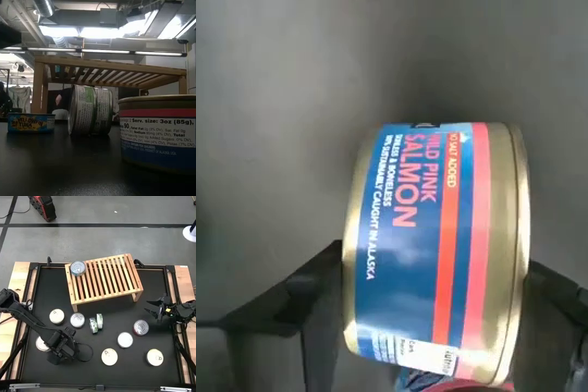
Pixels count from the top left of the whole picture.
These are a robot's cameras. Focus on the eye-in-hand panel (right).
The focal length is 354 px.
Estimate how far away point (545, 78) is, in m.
0.145
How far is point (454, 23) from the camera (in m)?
0.140
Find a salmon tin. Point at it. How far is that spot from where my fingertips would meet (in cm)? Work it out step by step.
Where the fingertips would meet: pixel (419, 260), depth ~ 11.0 cm
Salmon tin: pixel (432, 251), depth ~ 8.1 cm
Ahead = object depth - fingertip depth = 8.1 - 11.0 = -2.9 cm
Right of the fingertips ~ 0.1 cm
Down from the fingertips ~ -0.7 cm
Total distance = sqrt(ahead**2 + right**2 + down**2) = sqrt((-2.9)**2 + 0.1**2 + (-0.7)**2) = 3.0 cm
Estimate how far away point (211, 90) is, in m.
0.151
